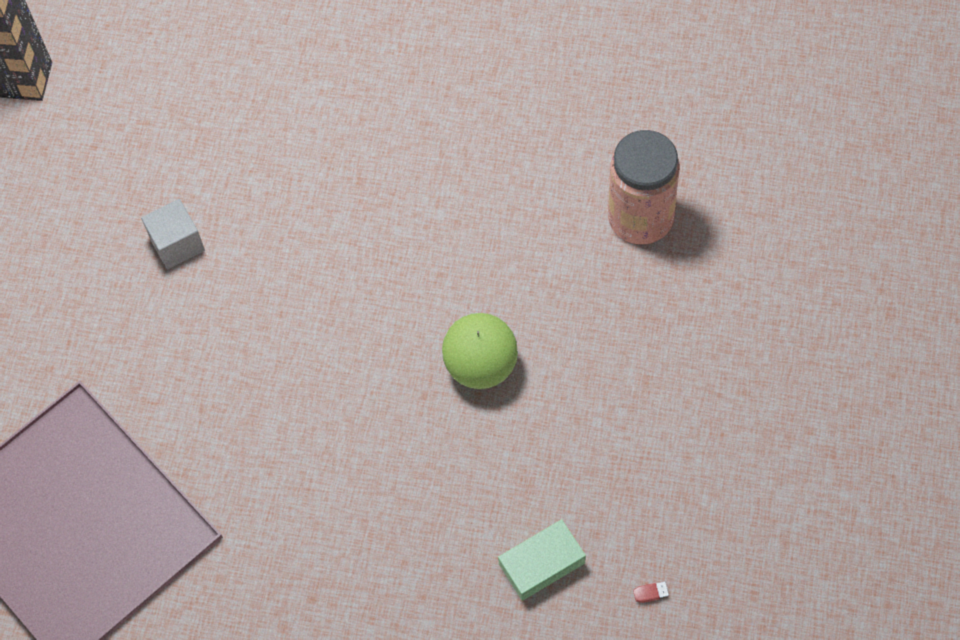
The depth of the plug located at (x=650, y=592) is 184 cm.
In this image, the depth of the block located at (x=542, y=559) is roughly 184 cm.
The distance from the camera to the cube located at (x=173, y=233) is 200 cm.
The camera depth at the jar located at (x=643, y=187) is 191 cm.
The distance from the camera to the spot at (x=105, y=156) is 210 cm.
From the plug located at (x=650, y=592) to the cube located at (x=173, y=233) it is 64 cm.
The range from the camera to the spot at (x=347, y=50) is 215 cm.
